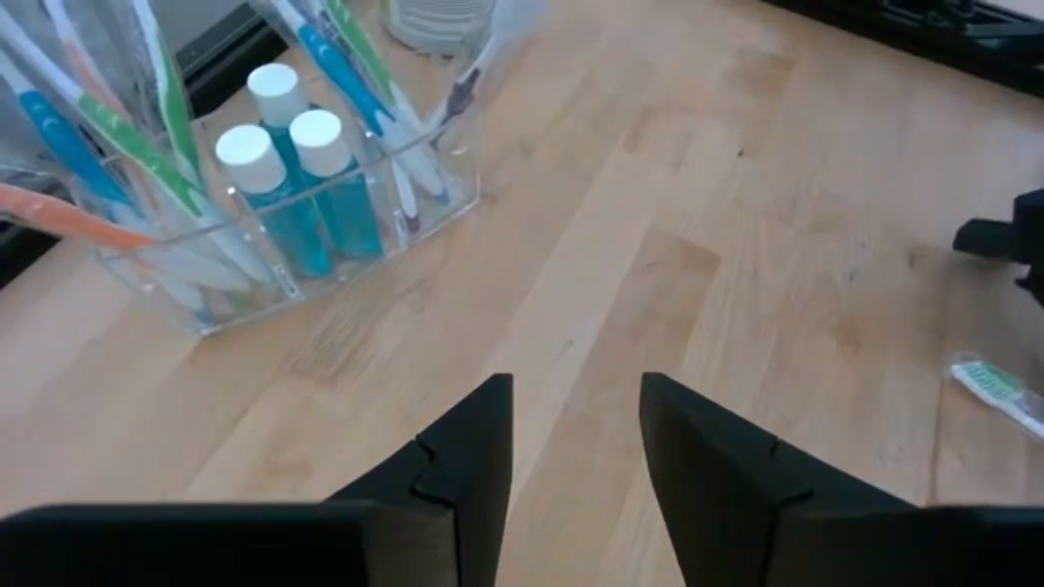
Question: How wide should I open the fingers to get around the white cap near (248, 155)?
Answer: Approximately 2.2 cm.

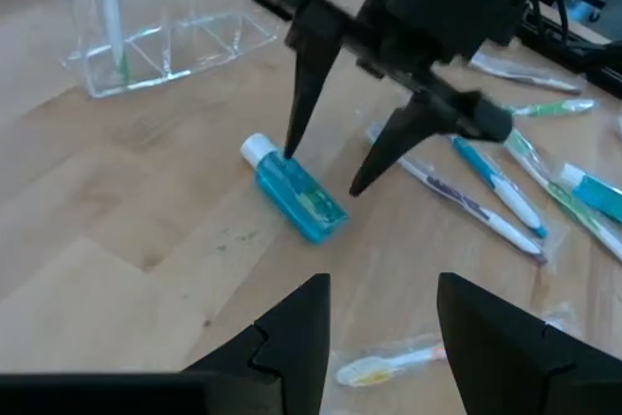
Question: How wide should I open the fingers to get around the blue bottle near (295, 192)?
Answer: Approximately 3.0 cm.

